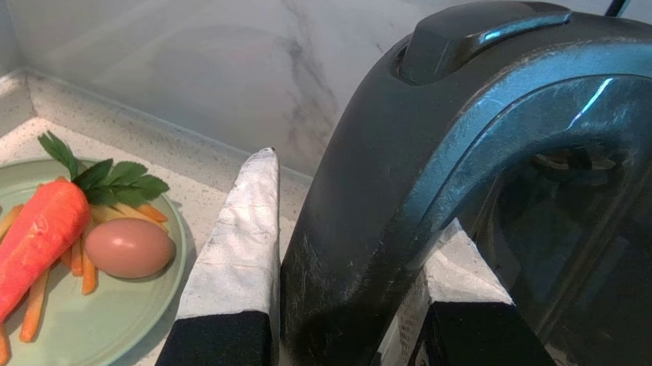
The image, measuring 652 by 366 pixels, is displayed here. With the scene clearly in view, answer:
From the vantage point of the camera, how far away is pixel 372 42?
293 mm

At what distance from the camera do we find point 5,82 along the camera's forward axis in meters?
0.401

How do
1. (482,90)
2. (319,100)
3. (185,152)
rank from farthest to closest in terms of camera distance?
(185,152) > (319,100) > (482,90)

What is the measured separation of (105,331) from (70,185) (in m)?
0.110

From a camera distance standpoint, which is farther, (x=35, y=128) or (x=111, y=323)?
(x=35, y=128)

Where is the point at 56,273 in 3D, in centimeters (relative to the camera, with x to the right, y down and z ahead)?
(-20.2, 6.8, 31.2)

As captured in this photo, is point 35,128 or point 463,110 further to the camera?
point 35,128

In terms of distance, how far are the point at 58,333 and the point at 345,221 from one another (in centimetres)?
28.0

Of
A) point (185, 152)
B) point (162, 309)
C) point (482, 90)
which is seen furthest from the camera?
point (185, 152)

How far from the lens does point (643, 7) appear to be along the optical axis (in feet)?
0.788

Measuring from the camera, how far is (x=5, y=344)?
0.868ft

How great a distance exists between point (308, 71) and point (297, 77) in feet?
0.034

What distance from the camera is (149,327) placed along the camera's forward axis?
275 millimetres

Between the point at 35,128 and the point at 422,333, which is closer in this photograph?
the point at 422,333

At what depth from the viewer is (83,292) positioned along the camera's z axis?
0.306 meters

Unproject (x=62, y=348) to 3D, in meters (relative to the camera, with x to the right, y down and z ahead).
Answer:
(-0.175, 0.111, 0.276)

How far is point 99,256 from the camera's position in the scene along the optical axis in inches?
11.96

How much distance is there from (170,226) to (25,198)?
0.424 ft

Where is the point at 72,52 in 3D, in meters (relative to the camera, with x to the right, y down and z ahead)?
(-0.229, -0.118, 0.379)

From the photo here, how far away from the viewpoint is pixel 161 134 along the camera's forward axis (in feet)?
1.275

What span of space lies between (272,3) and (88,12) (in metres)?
0.168

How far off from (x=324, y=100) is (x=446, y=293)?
25.5 centimetres

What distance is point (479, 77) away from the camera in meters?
0.081
